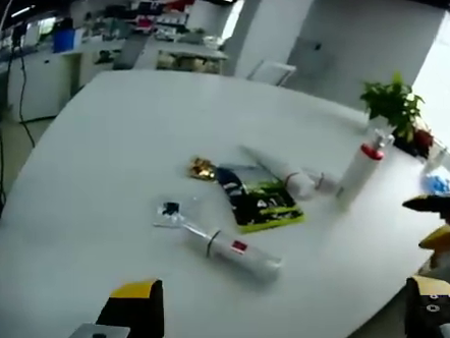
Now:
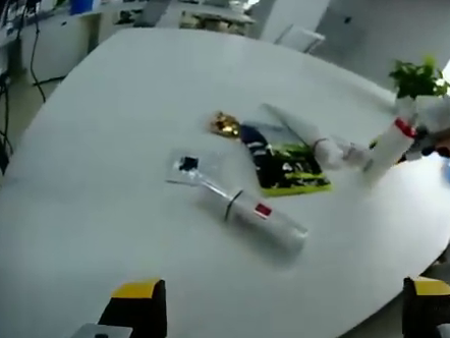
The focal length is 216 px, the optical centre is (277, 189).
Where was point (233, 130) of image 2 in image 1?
[210, 174]
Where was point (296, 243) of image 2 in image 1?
[271, 274]
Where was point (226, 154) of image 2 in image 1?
[204, 196]
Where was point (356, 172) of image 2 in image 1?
[329, 199]
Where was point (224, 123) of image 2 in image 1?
[201, 167]
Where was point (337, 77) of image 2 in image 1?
[309, 108]
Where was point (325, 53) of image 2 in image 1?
[296, 84]
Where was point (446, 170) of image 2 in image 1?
[424, 181]
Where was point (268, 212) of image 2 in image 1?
[244, 247]
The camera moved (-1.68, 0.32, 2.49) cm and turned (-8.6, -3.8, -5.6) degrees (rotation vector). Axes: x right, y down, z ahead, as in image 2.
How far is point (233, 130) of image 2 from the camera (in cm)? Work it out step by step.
Same point in image 1: (210, 174)
Lens distortion: small
With the camera's turn undone = (210, 174) rotated by (8.6, 3.8, 5.6) degrees = (227, 136)
Parallax in x = 227 - 233 = -6 px, too small to triangulate
Depth by eye ≈ 31.8 cm
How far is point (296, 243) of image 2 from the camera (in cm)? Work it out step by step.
Same point in image 1: (271, 274)
Lens distortion: too large to triangulate
Depth by eye ≈ 20.5 cm
